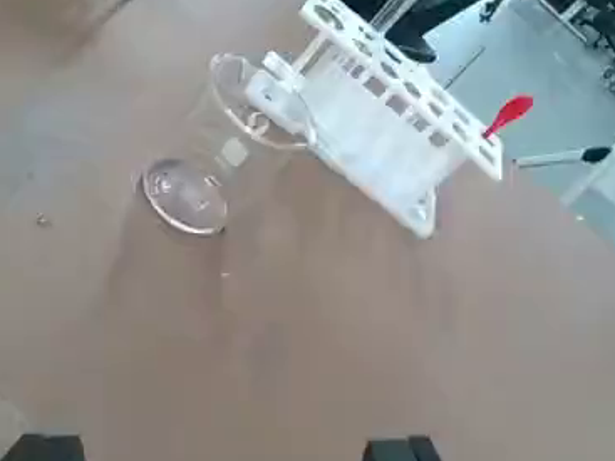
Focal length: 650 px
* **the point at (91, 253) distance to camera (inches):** 14.7
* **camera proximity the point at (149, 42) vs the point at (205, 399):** point at (205, 399)
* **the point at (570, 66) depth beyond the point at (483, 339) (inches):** 180.1
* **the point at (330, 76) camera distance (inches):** 22.3
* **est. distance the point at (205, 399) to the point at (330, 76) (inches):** 12.5
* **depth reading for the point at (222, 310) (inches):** 16.1
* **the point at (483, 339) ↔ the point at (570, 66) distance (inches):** 202.0
